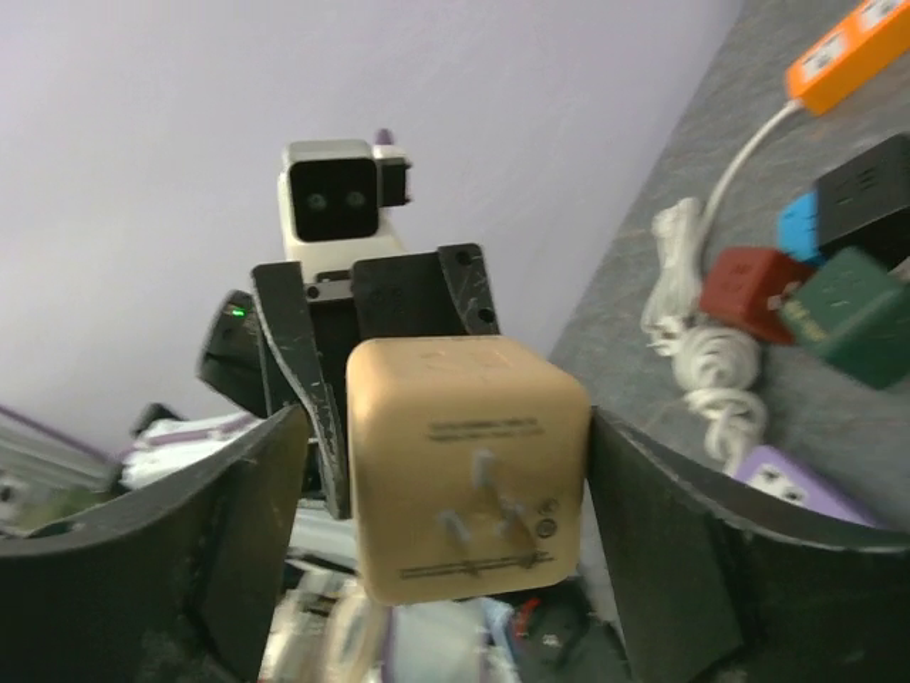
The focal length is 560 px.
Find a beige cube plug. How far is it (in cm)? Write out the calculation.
Position in the image: (469, 427)
Edge pixels: (351, 472), (585, 465)
Size in the image = sqrt((585 - 351)^2 + (472 - 465)^2) = 234 px
Real size ≈ 5.6 cm
Distance from the camera = focal length * real size / size in the image = 560 * 5.6 / 234 = 13.4 cm
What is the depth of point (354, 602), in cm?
106.6
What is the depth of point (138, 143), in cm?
68.3
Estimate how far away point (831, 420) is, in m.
0.35
